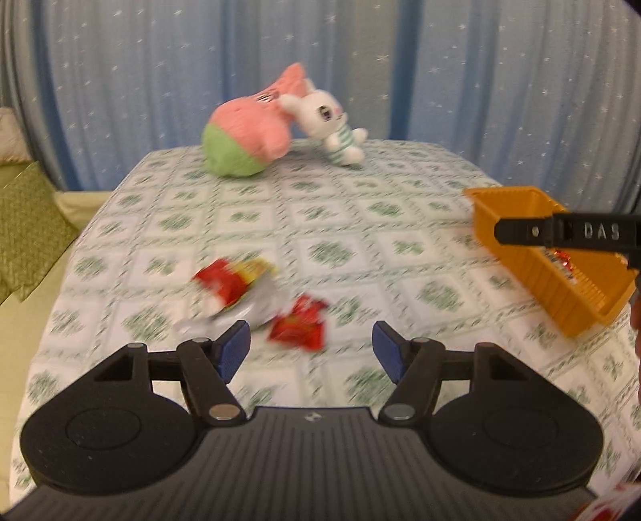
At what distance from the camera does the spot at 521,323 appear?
0.260 m

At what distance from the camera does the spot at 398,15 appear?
0.531 m

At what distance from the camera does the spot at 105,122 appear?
0.787 m

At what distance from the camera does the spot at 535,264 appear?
0.271 m

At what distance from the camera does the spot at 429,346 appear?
0.092 m

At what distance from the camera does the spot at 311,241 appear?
0.359 m

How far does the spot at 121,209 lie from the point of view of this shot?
0.403 m

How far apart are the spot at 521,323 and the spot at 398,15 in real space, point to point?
0.704 m

